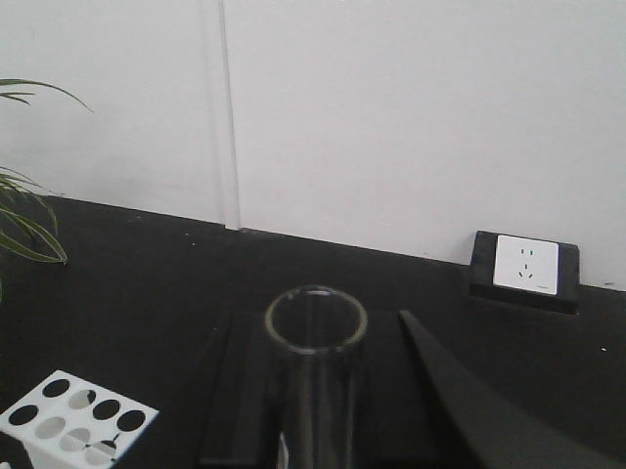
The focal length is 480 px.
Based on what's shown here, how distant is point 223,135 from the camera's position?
84.4cm

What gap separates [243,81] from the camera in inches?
31.17

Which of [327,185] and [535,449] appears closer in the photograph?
[535,449]

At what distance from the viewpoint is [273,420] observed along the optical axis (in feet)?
0.274

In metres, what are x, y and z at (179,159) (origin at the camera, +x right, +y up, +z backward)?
(-0.248, 0.109, -0.898)

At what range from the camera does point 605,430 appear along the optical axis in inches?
20.48

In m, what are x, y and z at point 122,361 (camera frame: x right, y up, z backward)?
(-0.238, -0.178, -0.608)

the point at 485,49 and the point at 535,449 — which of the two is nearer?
the point at 535,449

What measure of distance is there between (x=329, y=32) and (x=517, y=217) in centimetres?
40.0

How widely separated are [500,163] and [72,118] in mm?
776

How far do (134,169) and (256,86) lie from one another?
0.321m

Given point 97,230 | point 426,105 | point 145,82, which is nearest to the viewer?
point 426,105

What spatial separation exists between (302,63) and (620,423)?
2.038 ft

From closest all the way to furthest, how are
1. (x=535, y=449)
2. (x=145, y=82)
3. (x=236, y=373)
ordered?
(x=535, y=449) < (x=236, y=373) < (x=145, y=82)

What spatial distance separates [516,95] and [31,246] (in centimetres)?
82.1

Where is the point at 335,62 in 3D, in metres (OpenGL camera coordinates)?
(0.034, 0.237, -0.731)

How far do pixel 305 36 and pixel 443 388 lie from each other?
0.715 metres

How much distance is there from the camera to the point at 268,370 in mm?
91

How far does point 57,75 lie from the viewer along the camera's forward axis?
900 millimetres

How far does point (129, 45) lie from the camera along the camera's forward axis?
82.6cm

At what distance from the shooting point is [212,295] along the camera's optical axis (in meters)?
0.731

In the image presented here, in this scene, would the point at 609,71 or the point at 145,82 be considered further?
the point at 145,82

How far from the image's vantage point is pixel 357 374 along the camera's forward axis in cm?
8.7
